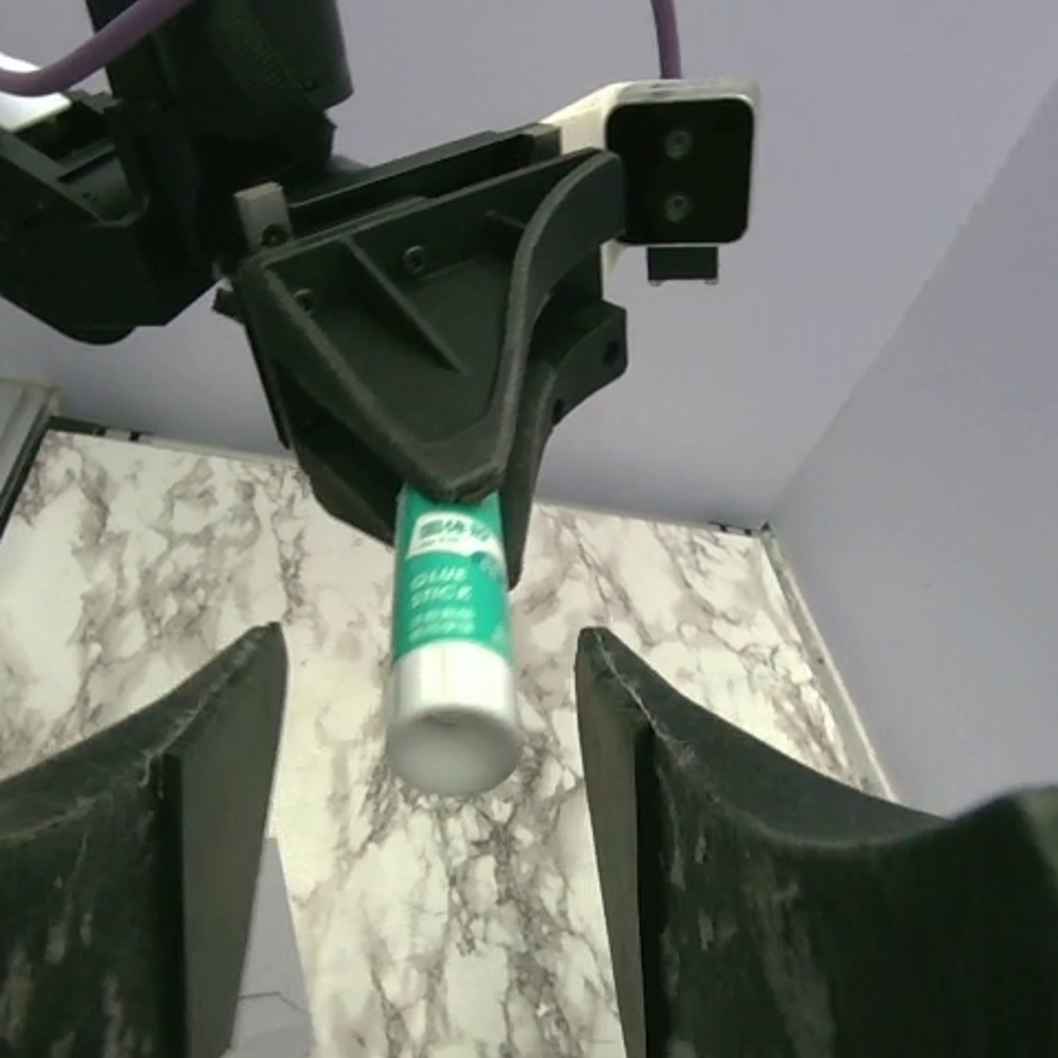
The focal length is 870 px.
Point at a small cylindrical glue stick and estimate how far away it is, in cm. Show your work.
Position in the image: (450, 695)
Opposite edges: (393, 642), (510, 642)
Size in the image = 510 − 393 = 117 px
Physical size ≈ 1.7 cm
Depth = focal length × physical size / size in the image = 870 × 1.7 / 117 = 12.6 cm
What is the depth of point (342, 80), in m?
0.255
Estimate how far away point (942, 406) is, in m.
0.739
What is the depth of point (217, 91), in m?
0.233
